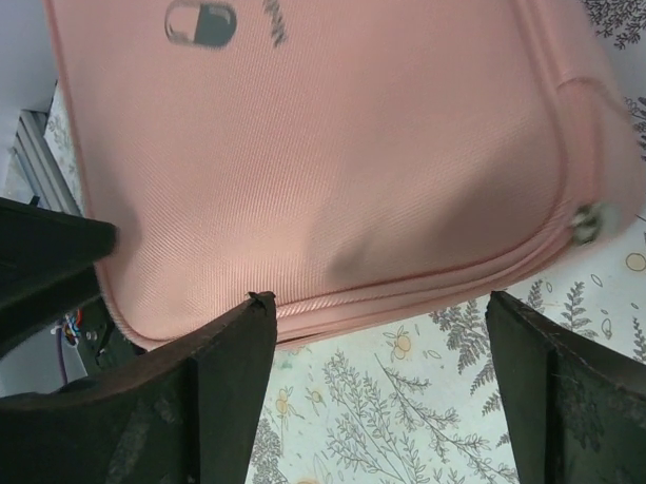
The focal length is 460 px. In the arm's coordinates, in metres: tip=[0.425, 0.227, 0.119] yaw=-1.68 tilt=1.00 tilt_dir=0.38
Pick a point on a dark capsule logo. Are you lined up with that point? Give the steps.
Dark capsule logo: pixel (200, 22)
Spot straight below the gripper: (408, 294)
Error right in the image ≈ -0.090 m
Error up in the image ≈ 0.112 m
Image right, in the arm's axes = (cos(yaw), sin(yaw)) = (cos(-1.68), sin(-1.68)) = (-0.109, -0.994)
Image up, in the arm's axes = (-sin(yaw), cos(yaw)) = (0.994, -0.109)
Move = error right * image right + error up * image up = -0.090 * (-0.109, -0.994) + 0.112 * (0.994, -0.109) = (0.121, 0.077) m
Goal = tip + move = (0.425, 0.227) + (0.121, 0.077) = (0.546, 0.304) m
Distance to move = sqrt(0.121^2 + 0.077^2) = 0.143 m
Lined up (within 0.02 m)? 0.143 >= 0.02, so no
